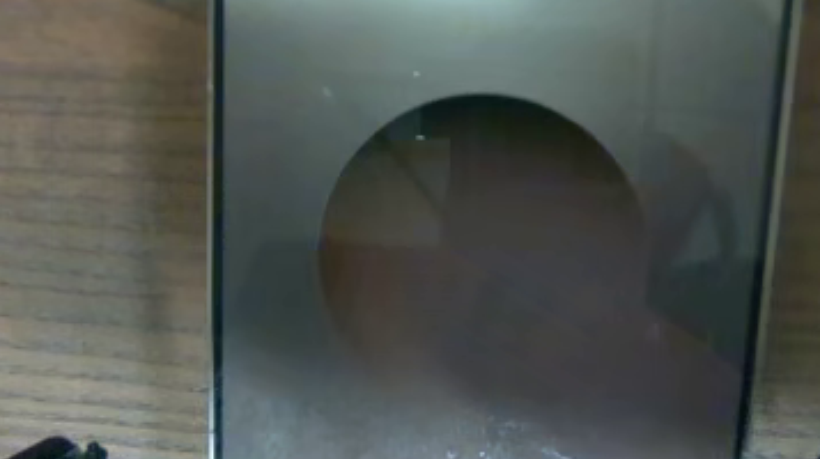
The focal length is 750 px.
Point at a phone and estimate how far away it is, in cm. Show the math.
Pixel: (508, 30)
Edge pixels: (213, 247), (769, 260)
Span in pixels = sqrt((769 - 213)^2 + (260 - 247)^2) = 556 px
True span ≈ 7.8 cm
Distance = focal length * true span / span in pixels = 750 * 7.8 / 556 = 10.5 cm
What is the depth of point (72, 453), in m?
0.094
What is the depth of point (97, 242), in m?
0.114
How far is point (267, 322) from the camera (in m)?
0.106
